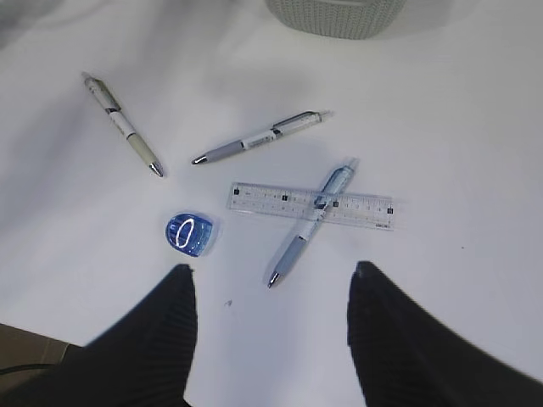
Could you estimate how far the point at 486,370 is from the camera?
I'd estimate 6.9 cm.
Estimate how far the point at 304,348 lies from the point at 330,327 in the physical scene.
About 3.0 cm, straight-line.
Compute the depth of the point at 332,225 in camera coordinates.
It's 40.0 cm away.
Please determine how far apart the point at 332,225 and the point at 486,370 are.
Approximately 33.2 cm.
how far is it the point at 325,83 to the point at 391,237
Just about 17.1 cm.
